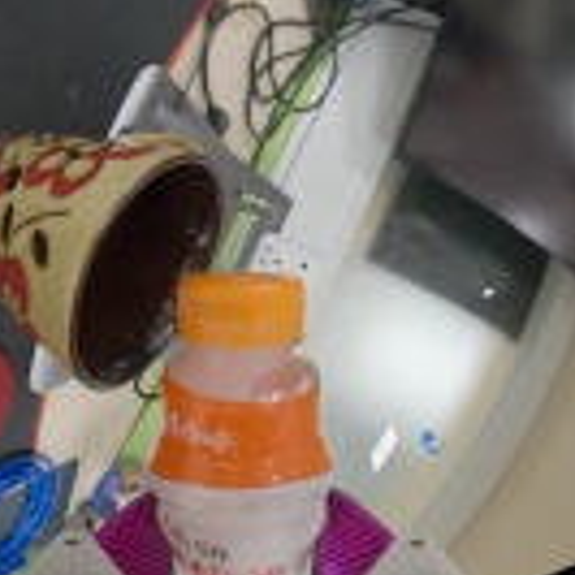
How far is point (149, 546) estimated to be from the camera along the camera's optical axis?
83mm

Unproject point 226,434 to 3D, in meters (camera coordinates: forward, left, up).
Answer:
(0.086, 0.014, -0.035)

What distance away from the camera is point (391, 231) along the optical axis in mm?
439

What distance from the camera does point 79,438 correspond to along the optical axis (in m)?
0.313

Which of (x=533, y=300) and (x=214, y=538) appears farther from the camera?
(x=533, y=300)

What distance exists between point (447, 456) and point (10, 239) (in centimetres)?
49.4

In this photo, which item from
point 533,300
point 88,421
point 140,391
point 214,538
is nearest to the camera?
point 214,538

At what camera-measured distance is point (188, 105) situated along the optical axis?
0.242 m

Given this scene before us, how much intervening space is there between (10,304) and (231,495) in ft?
0.294

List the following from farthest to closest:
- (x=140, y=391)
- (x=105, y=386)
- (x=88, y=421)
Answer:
(x=140, y=391) > (x=88, y=421) > (x=105, y=386)

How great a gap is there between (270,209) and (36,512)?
0.374 meters

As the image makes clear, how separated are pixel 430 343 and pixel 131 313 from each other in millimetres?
369

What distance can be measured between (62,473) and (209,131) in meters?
0.352

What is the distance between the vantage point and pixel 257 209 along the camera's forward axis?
36.1cm

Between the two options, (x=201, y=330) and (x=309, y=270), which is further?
(x=309, y=270)

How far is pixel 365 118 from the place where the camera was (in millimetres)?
420

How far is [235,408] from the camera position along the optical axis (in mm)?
86

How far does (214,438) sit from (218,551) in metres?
0.035

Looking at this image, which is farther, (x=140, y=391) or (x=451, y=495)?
(x=451, y=495)

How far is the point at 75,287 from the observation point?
0.266ft

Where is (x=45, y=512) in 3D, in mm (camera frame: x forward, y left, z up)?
(260, 230, -214)

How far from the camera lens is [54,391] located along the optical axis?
0.807 feet

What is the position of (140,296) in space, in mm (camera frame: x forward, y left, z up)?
(159, 65, -3)
